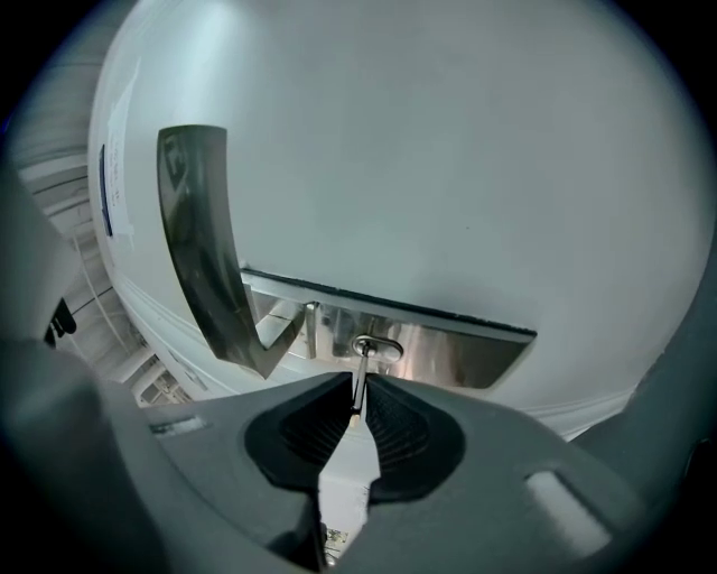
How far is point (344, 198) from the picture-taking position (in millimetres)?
77

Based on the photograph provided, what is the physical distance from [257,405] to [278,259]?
7.9cm

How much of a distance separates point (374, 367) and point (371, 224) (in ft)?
0.35

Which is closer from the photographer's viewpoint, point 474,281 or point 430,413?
point 430,413

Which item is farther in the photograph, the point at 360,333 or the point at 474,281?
the point at 360,333

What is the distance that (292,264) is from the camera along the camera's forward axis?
97mm

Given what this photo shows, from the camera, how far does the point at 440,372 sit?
104 millimetres

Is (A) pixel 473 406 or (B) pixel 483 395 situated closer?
(A) pixel 473 406

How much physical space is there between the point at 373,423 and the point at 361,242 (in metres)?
0.11

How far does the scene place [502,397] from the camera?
0.400 feet

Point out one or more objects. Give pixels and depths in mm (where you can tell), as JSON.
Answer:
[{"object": "plate", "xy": [459, 358]}, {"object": "thin key", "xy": [361, 386], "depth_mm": 97}, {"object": "keyhole", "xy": [379, 346], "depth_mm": 117}]

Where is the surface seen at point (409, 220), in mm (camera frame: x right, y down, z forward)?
(23, -31, 74)

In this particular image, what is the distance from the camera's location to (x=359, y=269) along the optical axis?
3.58 inches

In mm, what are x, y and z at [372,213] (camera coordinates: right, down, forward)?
(6, -35, 78)

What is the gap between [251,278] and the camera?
0.357 ft

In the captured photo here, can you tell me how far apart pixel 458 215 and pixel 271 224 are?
100 mm

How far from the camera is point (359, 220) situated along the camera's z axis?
0.263 ft

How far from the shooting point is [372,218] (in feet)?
0.26
